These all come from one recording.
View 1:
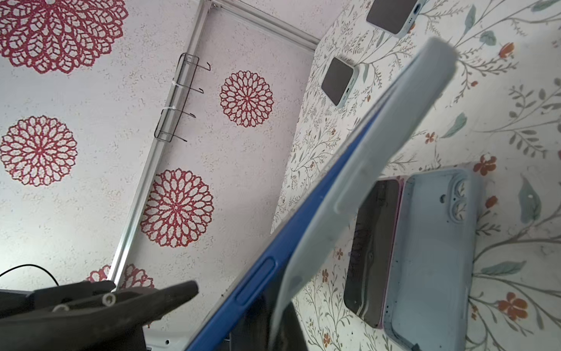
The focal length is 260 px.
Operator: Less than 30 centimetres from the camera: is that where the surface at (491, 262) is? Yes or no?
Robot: Yes.
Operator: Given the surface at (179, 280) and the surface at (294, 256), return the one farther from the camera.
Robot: The surface at (179, 280) is the more distant one.
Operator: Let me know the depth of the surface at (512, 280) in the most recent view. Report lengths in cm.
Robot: I'd say 17.3 centimetres.
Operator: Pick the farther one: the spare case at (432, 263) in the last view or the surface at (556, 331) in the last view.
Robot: The spare case at (432, 263) in the last view is further.
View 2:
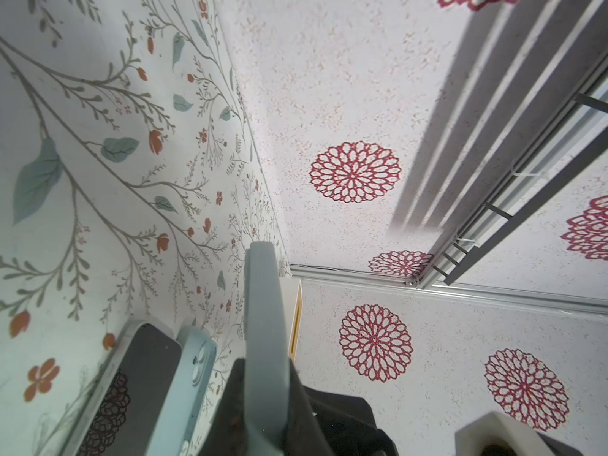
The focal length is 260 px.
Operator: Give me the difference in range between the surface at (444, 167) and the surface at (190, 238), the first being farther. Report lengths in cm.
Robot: 25.8 centimetres more distance.
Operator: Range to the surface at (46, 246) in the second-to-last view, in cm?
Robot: Close to 63.8 centimetres.
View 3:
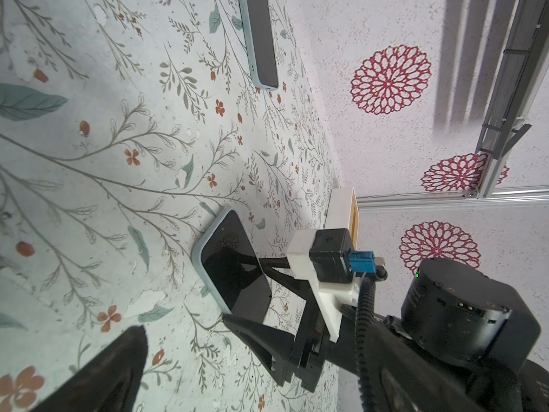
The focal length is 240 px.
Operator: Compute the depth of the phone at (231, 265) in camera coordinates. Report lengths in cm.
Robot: Its depth is about 25.1 centimetres.
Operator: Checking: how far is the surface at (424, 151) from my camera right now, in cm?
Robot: About 74.8 centimetres.
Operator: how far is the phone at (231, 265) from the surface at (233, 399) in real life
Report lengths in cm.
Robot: My estimate is 14.0 centimetres.
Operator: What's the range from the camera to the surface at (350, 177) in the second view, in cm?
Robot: The surface at (350, 177) in the second view sits about 53.8 centimetres away.
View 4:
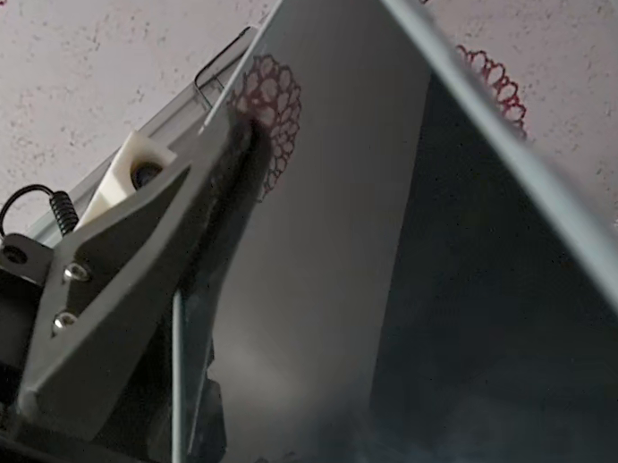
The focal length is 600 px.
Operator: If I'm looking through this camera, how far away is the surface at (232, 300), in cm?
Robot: Estimated at 11.8 centimetres.
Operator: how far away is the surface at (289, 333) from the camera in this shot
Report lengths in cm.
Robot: It's roughly 9.4 centimetres from the lens.
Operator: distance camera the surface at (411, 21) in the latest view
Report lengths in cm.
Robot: Estimated at 9.9 centimetres.
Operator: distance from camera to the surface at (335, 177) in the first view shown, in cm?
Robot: About 8.3 centimetres from the camera.
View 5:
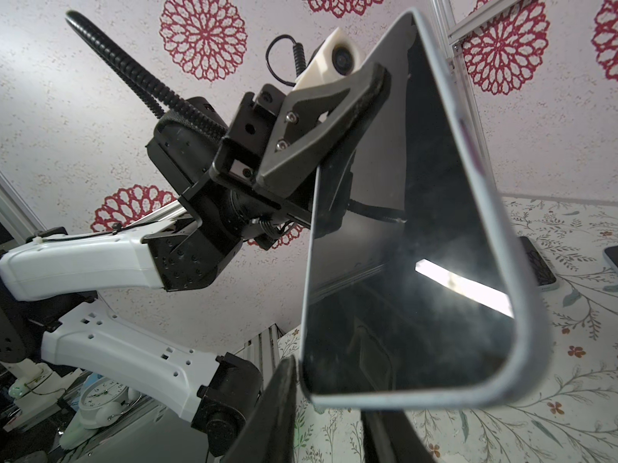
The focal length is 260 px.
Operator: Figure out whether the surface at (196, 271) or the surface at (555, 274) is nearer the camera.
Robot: Should be the surface at (196, 271).
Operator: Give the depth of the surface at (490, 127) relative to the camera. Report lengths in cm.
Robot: It's 66.8 centimetres away.
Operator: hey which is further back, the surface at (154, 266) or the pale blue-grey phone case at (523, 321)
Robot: I'd go with the surface at (154, 266).
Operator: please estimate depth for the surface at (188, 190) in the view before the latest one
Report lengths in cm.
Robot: It's about 14.0 centimetres away.
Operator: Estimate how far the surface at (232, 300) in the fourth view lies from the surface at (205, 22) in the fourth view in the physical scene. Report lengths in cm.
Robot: They're about 57.7 centimetres apart.
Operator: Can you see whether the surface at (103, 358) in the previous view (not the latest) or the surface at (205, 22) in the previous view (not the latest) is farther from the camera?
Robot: The surface at (205, 22) in the previous view (not the latest) is further.
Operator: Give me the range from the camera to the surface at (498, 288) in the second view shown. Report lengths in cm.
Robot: 85.7 centimetres or so.
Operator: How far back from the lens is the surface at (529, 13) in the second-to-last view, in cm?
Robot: 74.7 centimetres.
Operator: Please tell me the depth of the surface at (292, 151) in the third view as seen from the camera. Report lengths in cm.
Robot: Estimated at 44.7 centimetres.
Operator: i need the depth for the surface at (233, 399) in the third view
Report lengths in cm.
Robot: 25.9 centimetres from the camera.
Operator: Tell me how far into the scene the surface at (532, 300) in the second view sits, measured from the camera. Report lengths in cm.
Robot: About 84.7 centimetres.
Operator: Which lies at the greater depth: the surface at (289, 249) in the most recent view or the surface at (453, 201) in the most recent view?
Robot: It would be the surface at (289, 249) in the most recent view.
